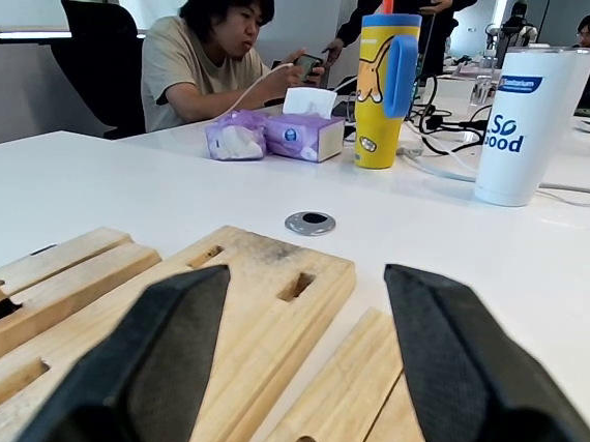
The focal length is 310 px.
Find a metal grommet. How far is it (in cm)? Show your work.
Location: (303, 223)
Opposite edges: (285, 223), (335, 223)
Apparent size = 335 - 285 = 50 px
Physical size ~ 5.6 cm
Distance from the camera = focal length * physical size / apparent size = 310 * 5.6 / 50 = 34.7 cm
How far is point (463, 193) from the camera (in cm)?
43.2
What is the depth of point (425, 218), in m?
0.362
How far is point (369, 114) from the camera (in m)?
0.486
